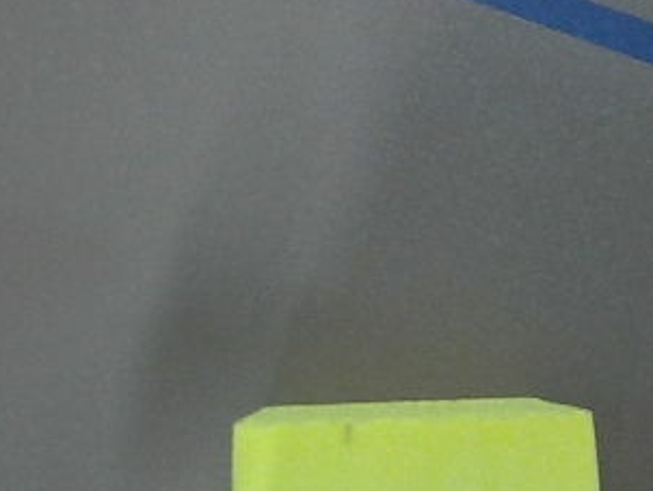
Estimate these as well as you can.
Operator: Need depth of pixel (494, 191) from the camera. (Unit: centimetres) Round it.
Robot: Roughly 23 cm.
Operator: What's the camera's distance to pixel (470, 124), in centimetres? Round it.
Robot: Roughly 23 cm.
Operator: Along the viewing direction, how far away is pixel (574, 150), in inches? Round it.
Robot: Roughly 9 in.
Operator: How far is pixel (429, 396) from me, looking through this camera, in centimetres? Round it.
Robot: Roughly 23 cm.
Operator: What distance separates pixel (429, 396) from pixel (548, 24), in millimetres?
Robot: Roughly 92 mm.
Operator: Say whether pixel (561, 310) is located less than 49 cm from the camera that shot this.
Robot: Yes.
